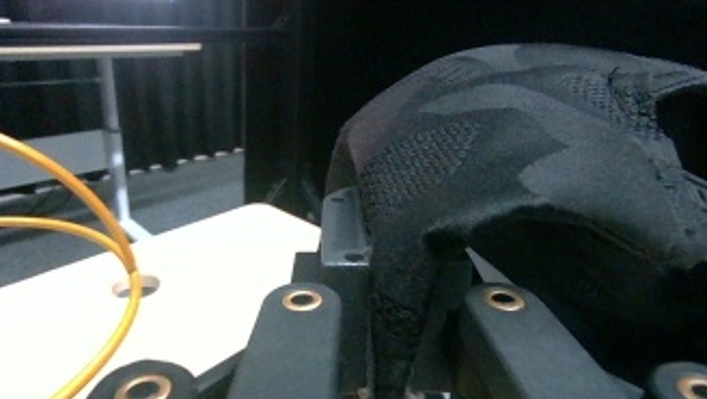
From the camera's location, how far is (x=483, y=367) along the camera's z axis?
68mm

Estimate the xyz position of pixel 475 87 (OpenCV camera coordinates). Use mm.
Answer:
(24, -22, 93)

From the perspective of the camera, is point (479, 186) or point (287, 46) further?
point (287, 46)

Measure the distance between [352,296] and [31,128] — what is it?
6.887ft

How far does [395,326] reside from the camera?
79 millimetres

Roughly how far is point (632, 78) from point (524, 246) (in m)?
0.08

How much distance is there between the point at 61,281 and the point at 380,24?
1.22 m

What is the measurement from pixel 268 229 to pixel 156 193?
1.72 meters

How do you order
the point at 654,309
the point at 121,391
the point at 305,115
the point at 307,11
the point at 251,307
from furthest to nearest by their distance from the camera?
the point at 305,115 > the point at 307,11 > the point at 251,307 > the point at 654,309 > the point at 121,391

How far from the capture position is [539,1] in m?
1.17

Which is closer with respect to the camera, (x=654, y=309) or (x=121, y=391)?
(x=121, y=391)

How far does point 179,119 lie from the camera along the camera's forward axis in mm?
2382

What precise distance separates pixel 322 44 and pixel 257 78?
24.1 cm

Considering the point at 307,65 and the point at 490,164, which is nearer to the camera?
the point at 490,164

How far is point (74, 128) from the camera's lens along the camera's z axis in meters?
1.87

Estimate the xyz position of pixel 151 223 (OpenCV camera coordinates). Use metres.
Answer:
(-0.826, 0.097, 1.876)

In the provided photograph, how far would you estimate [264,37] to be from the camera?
4.654 ft

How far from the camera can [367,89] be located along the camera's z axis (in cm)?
154.0

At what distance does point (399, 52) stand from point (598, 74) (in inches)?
55.59

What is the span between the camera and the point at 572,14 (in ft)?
3.73

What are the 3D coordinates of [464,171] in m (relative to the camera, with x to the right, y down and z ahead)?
(0.019, -0.005, 0.080)

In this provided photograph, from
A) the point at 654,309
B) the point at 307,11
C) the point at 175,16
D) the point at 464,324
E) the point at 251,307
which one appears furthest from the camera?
the point at 175,16

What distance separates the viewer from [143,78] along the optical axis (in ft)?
7.10
